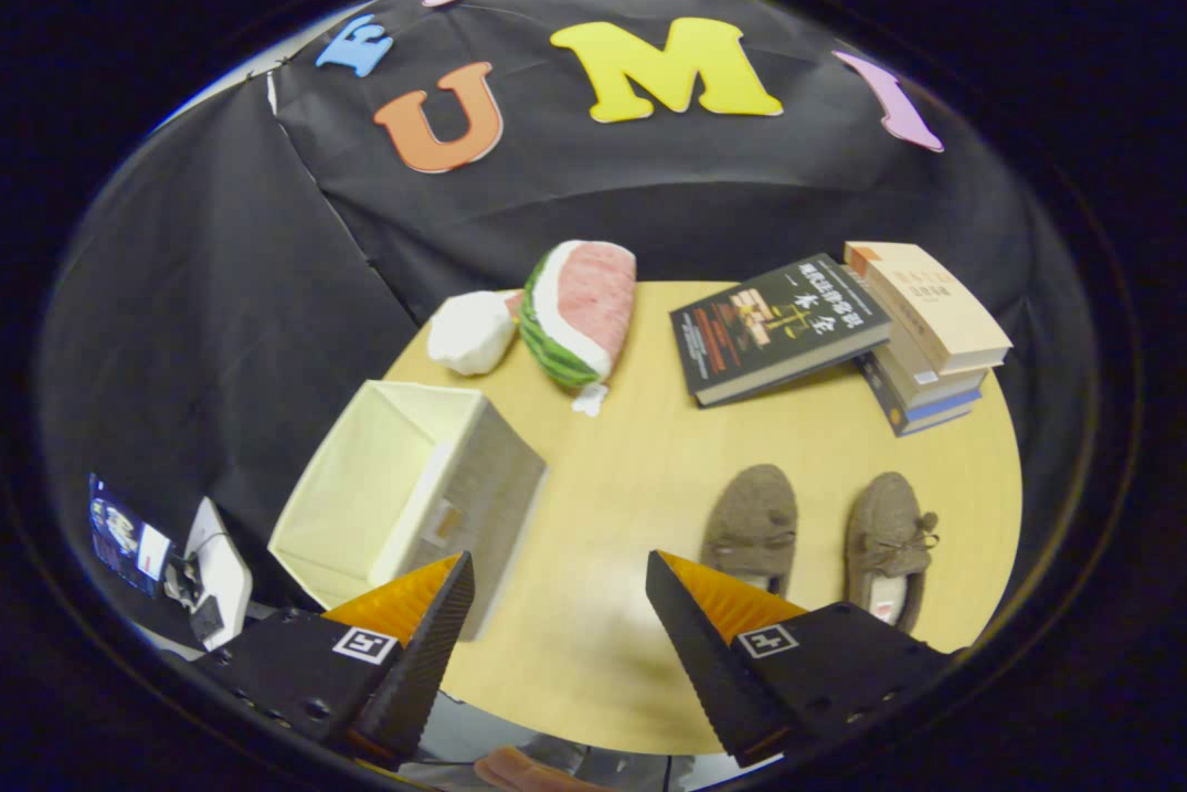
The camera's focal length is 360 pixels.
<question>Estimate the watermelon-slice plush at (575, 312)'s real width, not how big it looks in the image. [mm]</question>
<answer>148mm.</answer>
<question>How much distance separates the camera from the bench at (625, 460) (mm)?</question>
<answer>404mm.</answer>
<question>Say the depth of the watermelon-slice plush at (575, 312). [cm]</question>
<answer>43.3cm.</answer>
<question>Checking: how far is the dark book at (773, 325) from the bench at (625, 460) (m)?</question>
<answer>0.257m.</answer>
